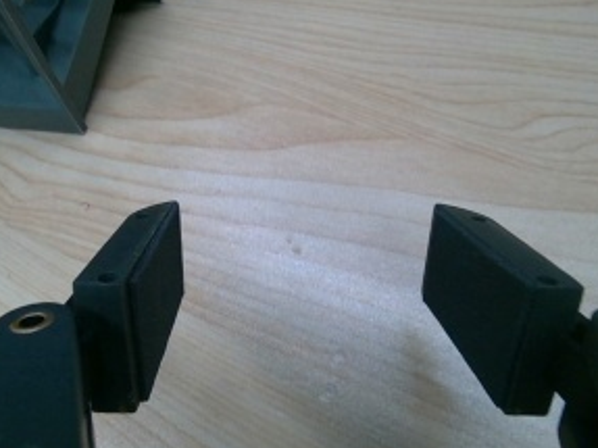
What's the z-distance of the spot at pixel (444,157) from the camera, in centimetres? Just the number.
15.3
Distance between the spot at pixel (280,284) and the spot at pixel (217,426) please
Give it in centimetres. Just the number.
4.2
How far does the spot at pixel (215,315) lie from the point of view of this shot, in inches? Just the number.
5.1
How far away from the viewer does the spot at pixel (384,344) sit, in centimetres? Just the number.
12.2
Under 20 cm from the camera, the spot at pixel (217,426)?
yes
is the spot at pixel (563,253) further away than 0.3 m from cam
no
